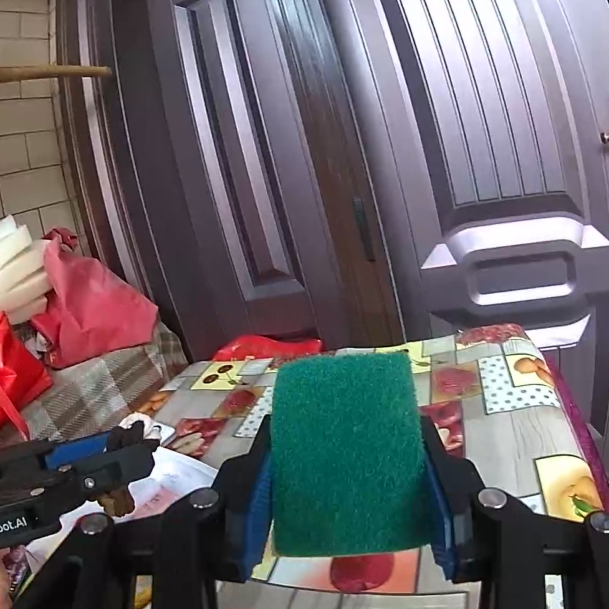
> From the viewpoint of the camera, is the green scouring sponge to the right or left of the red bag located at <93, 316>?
right
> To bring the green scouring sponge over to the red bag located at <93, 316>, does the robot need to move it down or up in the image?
up
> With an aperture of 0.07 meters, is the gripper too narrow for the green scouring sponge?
no
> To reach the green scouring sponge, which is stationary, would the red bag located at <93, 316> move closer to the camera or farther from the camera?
closer
